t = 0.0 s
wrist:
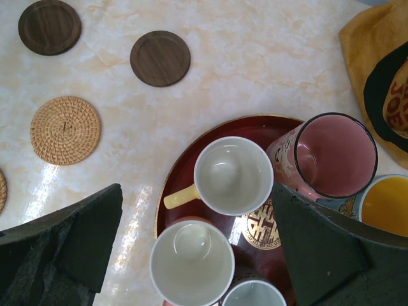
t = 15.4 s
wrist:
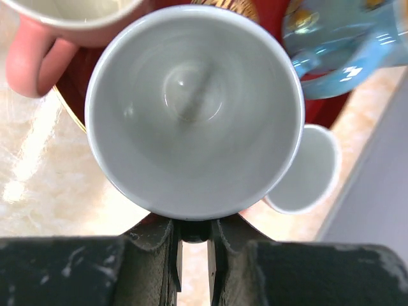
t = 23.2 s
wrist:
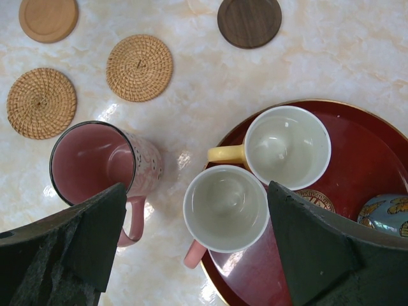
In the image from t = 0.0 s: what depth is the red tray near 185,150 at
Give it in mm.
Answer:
It's 333 millimeters away.
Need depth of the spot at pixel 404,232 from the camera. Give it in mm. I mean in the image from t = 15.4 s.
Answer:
Approximately 298 millimeters.
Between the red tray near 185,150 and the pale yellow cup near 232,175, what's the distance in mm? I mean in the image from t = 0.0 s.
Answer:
About 74 millimeters.
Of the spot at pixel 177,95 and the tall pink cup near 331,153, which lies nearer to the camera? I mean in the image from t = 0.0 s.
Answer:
Closer: the tall pink cup near 331,153
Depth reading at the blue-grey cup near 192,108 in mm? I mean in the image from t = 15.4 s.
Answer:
Close to 133 millimeters.
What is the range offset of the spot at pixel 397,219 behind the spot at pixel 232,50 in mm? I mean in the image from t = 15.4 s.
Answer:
Approximately 216 millimeters.
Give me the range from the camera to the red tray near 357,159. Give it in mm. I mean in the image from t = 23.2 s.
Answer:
328 millimeters, roughly.
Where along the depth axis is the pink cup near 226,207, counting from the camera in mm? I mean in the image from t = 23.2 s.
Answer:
Around 305 millimeters.
